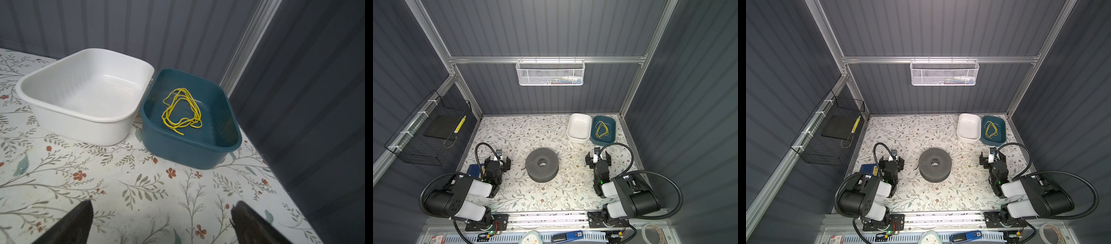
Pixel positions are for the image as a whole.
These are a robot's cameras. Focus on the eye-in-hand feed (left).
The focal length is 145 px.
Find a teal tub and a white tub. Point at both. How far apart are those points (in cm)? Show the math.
Teal tub: at (183, 154), depth ≈ 21.4 cm
White tub: at (80, 125), depth ≈ 19.2 cm
Difference across the image ≈ 14.4 cm
Depth difference = 21.4 − 19.2 = 2.2 cm
Straight-line distance = √(difference across the image² + depth difference²) = √(14.4² + 2.2²) = 14.6 cm
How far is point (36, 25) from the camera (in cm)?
38.9
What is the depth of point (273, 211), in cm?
21.9
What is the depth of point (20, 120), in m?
0.23
